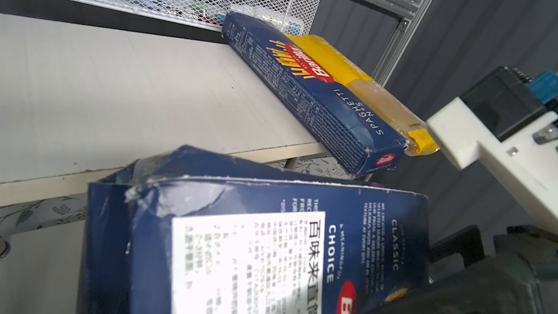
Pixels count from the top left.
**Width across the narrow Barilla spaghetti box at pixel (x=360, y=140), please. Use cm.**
Roughly 5.7cm

